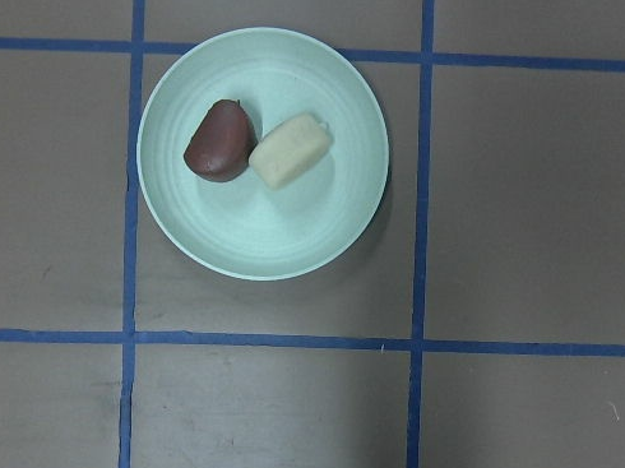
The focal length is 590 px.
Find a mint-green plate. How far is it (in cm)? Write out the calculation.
Location: (251, 231)
Edge pixels: (263, 28), (263, 279)
Apparent size = 279 - 28 = 251 px
Physical size ≈ 19.9 cm
Depth = focal length · physical size / apparent size = 590 · 19.9 / 251 = 46.8 cm
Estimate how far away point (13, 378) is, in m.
0.494
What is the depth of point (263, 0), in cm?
49.0
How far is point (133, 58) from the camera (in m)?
0.489
